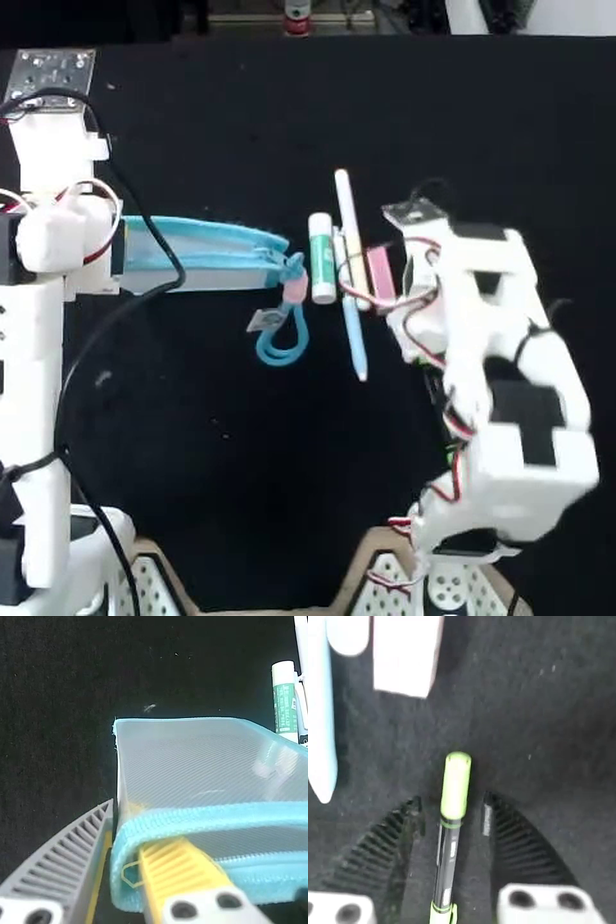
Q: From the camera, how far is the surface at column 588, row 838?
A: 137 millimetres.
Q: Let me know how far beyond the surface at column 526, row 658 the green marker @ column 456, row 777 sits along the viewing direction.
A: 21 millimetres.
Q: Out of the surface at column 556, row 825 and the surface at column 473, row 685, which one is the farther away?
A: The surface at column 556, row 825.
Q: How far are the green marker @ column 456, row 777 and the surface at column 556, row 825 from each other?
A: 54 millimetres.
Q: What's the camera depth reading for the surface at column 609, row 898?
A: 161 millimetres.
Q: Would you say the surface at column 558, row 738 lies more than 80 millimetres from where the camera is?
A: Yes.
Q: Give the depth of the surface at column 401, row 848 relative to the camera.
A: 100 millimetres.
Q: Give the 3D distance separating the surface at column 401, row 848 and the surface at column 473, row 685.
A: 61 millimetres.
